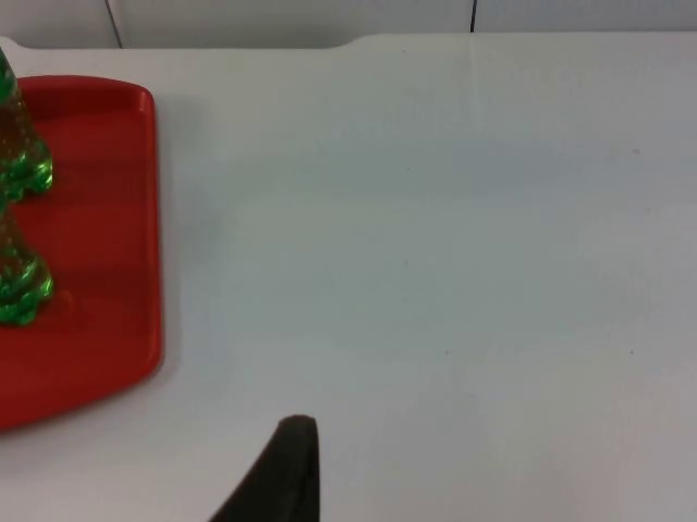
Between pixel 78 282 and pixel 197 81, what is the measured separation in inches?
10.90

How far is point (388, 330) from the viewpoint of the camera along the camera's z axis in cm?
47.3

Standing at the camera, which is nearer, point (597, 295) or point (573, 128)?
point (597, 295)

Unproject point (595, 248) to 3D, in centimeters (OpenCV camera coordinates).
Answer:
(19.1, -2.4, 51.6)

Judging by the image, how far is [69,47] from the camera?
0.770 meters

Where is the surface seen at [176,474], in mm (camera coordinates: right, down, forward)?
(-104, 119, 408)

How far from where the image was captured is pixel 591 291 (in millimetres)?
488

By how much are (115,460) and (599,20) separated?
0.639 metres

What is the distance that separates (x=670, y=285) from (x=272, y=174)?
332mm

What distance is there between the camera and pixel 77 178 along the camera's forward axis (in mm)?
591

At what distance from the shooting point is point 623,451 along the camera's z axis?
40.7 cm

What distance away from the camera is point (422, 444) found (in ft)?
1.360

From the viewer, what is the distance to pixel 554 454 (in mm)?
408

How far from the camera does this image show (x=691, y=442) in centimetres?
40.9

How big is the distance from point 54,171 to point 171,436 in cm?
30.2

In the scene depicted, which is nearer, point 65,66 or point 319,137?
point 319,137

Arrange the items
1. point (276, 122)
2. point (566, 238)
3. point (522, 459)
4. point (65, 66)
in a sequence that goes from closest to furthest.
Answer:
point (522, 459), point (566, 238), point (276, 122), point (65, 66)

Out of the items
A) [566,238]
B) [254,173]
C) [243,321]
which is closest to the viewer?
[243,321]

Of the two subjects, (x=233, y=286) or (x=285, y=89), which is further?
(x=285, y=89)

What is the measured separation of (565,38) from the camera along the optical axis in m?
0.712

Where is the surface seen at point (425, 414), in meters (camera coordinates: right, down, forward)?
(0.050, 0.087, 0.428)

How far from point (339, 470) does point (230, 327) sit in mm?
136

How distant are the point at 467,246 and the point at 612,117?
0.717ft
